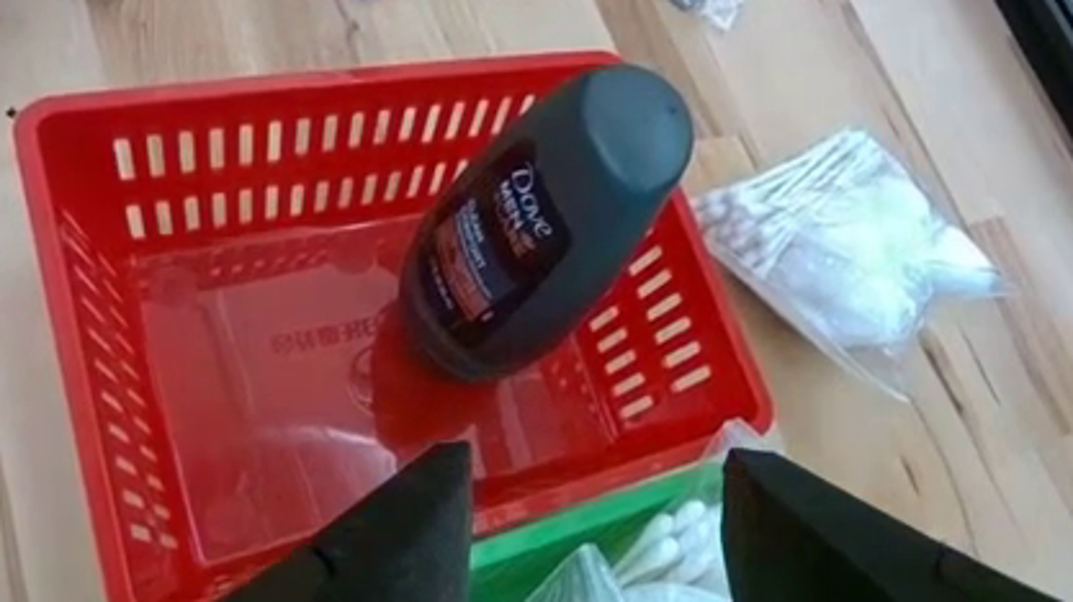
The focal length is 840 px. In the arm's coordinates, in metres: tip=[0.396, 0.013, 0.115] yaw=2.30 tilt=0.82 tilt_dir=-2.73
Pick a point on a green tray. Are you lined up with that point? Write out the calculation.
Green tray: pixel (569, 546)
Spot straight below the gripper: (405, 583)
Gap right in the image ≈ 0.027 m
Gap up in the image ≈ 0.003 m
Image right, in the arm's axes = (cos(yaw), sin(yaw)) = (cos(2.30), sin(2.30)) = (-0.666, 0.746)
Image up, in the arm's axes = (-sin(yaw), cos(yaw)) = (-0.746, -0.666)
Move = gap right × image right + gap up × image up = 0.027 × (-0.666, 0.746) + 0.003 × (-0.746, -0.666) = (-0.020, 0.018) m
Goal = tip + move = (0.396, 0.013) + (-0.020, 0.018) = (0.376, 0.031) m
Distance to move = √((-0.020)² + 0.018²) = 0.027 m
Lined up (within 0.02 m)? 0.027 ≥ 0.02, so no
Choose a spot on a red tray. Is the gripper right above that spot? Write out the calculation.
Red tray: pixel (83, 328)
Spot straight below the gripper: (405, 583)
Gap right in the image ≈ -0.078 m
Gap up in the image ≈ 0.040 m
Image right, in the arm's axes = (cos(yaw), sin(yaw)) = (cos(2.30), sin(2.30)) = (-0.666, 0.746)
Image up, in the arm's axes = (-sin(yaw), cos(yaw)) = (-0.746, -0.666)
Move = gap right × image right + gap up × image up = -0.078 × (-0.666, 0.746) + 0.040 × (-0.746, -0.666) = (0.022, -0.085) m
Goal = tip + move = (0.396, 0.013) + (0.022, -0.085) = (0.418, -0.072) m
Distance to move = √(0.022² + (-0.085)²) = 0.088 m
Lined up (within 0.02 m)? 0.088 ≥ 0.02, so no
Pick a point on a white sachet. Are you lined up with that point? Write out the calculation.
White sachet: pixel (850, 250)
Spot straight below the gripper: (405, 583)
Gap right in the image ≈ 0.135 m
Gap up in the image ≈ 0.106 m
Image right, in the arm's axes = (cos(yaw), sin(yaw)) = (cos(2.30), sin(2.30)) = (-0.666, 0.746)
Image up, in the arm's axes = (-sin(yaw), cos(yaw)) = (-0.746, -0.666)
Move = gap right × image right + gap up × image up = 0.135 × (-0.666, 0.746) + 0.106 × (-0.746, -0.666) = (-0.169, 0.030) m
Goal = tip + move = (0.396, 0.013) + (-0.169, 0.030) = (0.227, 0.043) m
Distance to move = √((-0.169)² + 0.030²) = 0.172 m
Lined up (within 0.02 m)? 0.172 ≥ 0.02, so no
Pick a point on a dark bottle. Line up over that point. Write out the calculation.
Dark bottle: pixel (533, 225)
Spot straight below the gripper: (405, 583)
Gap right in the image ≈ 0.006 m
Gap up in the image ≈ 0.061 m
Image right, in the arm's axes = (cos(yaw), sin(yaw)) = (cos(2.30), sin(2.30)) = (-0.666, 0.746)
Image up, in the arm's axes = (-sin(yaw), cos(yaw)) = (-0.746, -0.666)
Move = gap right × image right + gap up × image up = 0.006 × (-0.666, 0.746) + 0.061 × (-0.746, -0.666) = (-0.050, -0.036) m
Goal = tip + move = (0.396, 0.013) + (-0.050, -0.036) = (0.346, -0.023) m
Distance to move = √((-0.050)² + (-0.036)²) = 0.062 m
Lined up to begin with (within 0.02 m)? 0.062 ≥ 0.02, so no
